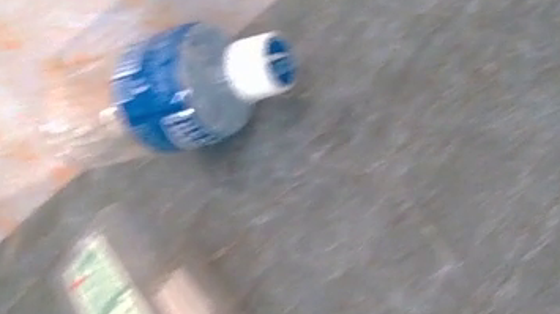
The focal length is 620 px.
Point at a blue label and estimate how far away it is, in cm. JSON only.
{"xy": [150, 92], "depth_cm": 31.1}
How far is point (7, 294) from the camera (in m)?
0.438
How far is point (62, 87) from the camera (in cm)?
39.7
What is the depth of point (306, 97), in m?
0.332
